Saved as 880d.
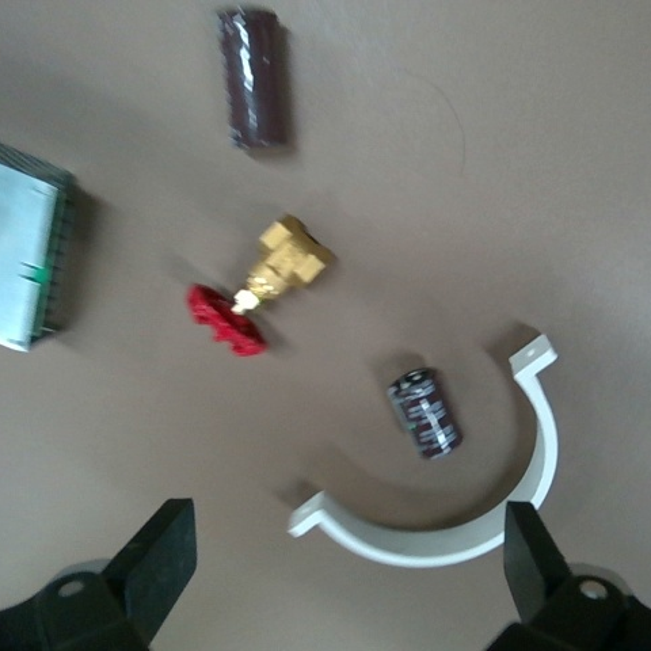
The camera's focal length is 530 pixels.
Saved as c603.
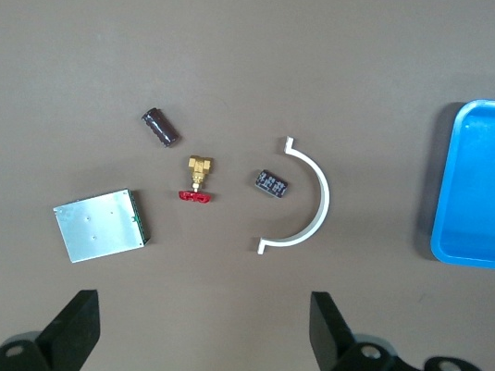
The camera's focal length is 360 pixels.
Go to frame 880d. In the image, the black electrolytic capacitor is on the right.
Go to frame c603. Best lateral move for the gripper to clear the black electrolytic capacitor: right.
